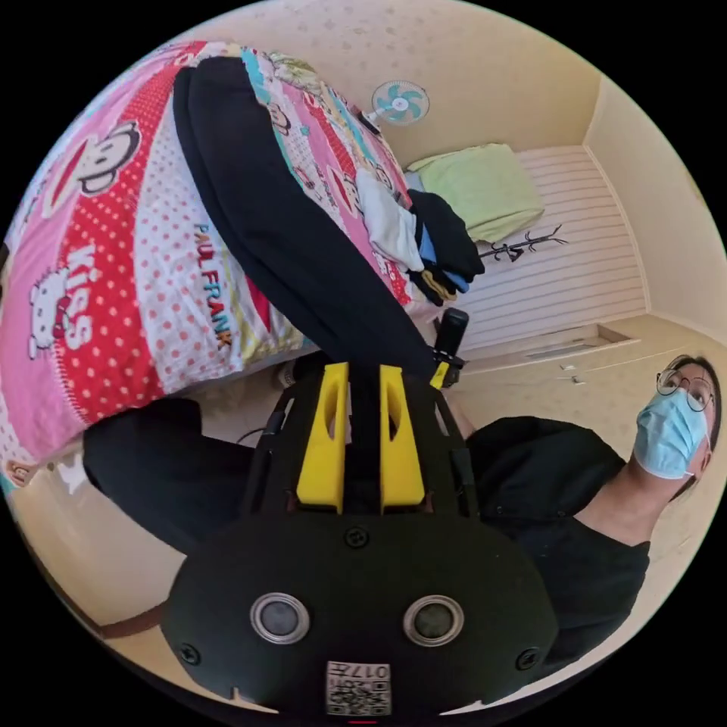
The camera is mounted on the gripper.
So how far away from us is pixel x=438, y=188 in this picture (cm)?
145cm.
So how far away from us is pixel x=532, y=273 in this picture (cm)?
172cm.
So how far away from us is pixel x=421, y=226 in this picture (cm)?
65cm.
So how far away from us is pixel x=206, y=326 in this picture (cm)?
20cm.
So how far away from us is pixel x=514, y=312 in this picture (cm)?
203cm.
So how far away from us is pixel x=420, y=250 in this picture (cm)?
64cm.
